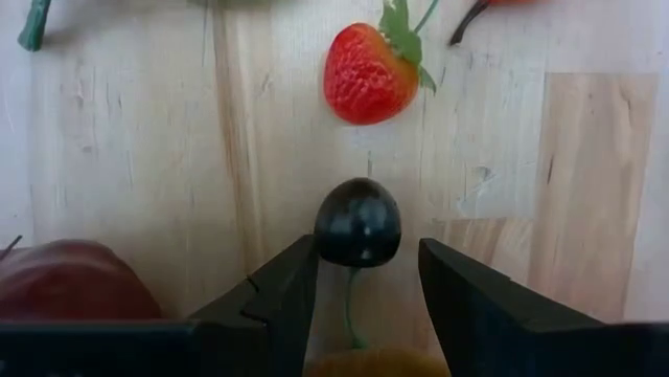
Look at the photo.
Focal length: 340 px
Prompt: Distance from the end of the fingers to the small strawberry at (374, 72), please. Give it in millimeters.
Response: around 54 mm

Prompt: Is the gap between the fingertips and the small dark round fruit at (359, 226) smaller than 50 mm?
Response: yes

